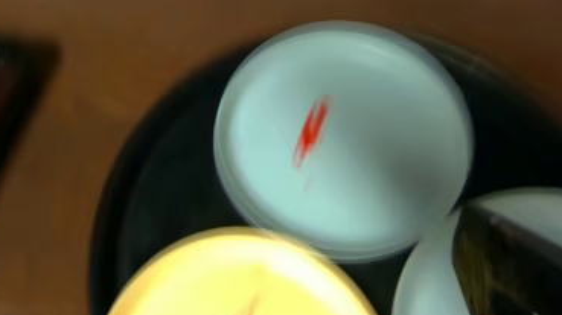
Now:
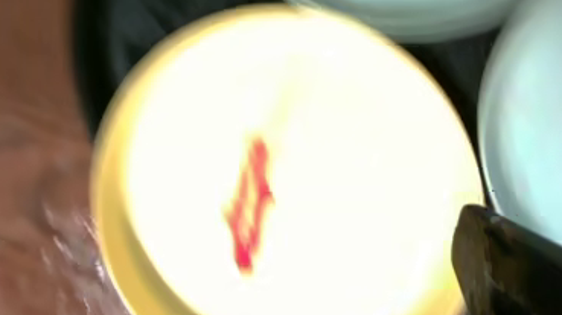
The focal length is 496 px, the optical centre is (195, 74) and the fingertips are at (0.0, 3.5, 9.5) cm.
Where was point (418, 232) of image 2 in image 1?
out of view
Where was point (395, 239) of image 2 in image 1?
out of view
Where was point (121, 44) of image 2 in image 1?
[128, 252]
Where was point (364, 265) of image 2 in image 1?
out of view
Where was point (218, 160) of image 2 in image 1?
out of view
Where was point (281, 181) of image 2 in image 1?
out of view
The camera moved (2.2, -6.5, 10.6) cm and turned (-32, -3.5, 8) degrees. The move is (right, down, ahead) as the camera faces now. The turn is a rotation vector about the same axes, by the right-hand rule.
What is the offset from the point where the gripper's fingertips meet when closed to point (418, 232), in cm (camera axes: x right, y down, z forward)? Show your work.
Match in image 1: out of view, so can't triangulate
Depth ≈ 24.0 cm
Right of the camera ≈ 10.9 cm
Down from the camera ≈ 7.8 cm
Offset = (right, down, depth) - fingertips = (10.9, 7.8, 24.0) - (0.0, 3.5, 9.5) = (10.9, 4.3, 14.5) cm
Is that point where the fingertips would close? no
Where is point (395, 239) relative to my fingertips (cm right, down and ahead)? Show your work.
Match in image 1: out of view, so can't triangulate
Depth ≈ 24.4 cm
Right of the camera = (x - centre x) · depth / focal length = (395 - 195) · 24.4 / 496 = 9.8 cm
Down from the camera = (y - centre y) · depth / focal length = (239 - 74) · 24.4 / 496 = 8.1 cm
Offset = (right, down, depth) - fingertips = (9.8, 8.1, 24.4) - (0.0, 3.5, 9.5) = (9.8, 4.6, 14.9) cm
Is that point where the fingertips would close? no
